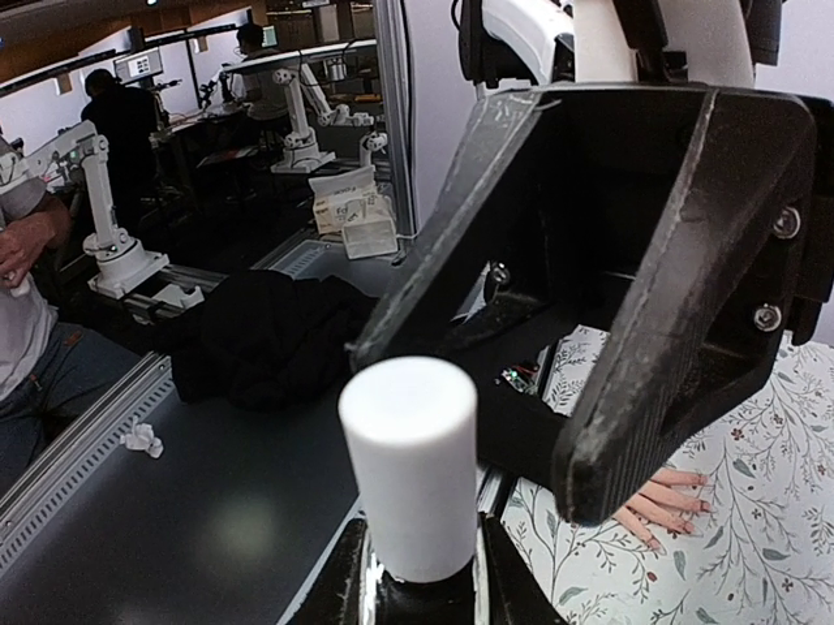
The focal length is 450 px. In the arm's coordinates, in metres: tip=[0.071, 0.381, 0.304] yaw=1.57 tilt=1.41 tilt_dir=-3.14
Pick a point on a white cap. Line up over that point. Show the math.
White cap: pixel (407, 409)
Spot straight below the gripper: (424, 536)
Gap right in the image ≈ 0.002 m
Gap up in the image ≈ -0.017 m, ignoring height (the point only appears above the landing spot because of the viewpoint)
Image right, in the arm's axes = (cos(yaw), sin(yaw)) = (cos(1.57), sin(1.57)) = (0.001, 1.000)
Image up, in the arm's axes = (-sin(yaw), cos(yaw)) = (-1.000, 0.001)
Move = gap right · image right + gap up · image up = 0.002 · (0.001, 1.000) + (-0.017) · (-1.000, 0.001) = (0.017, 0.002) m
Goal = tip + move = (0.071, 0.381) + (0.017, 0.002) = (0.088, 0.383) m
Length of the move = √(0.017² + 0.002²) = 0.017 m
Lined up already (within 0.02 m)? 0.017 < 0.02, so yes
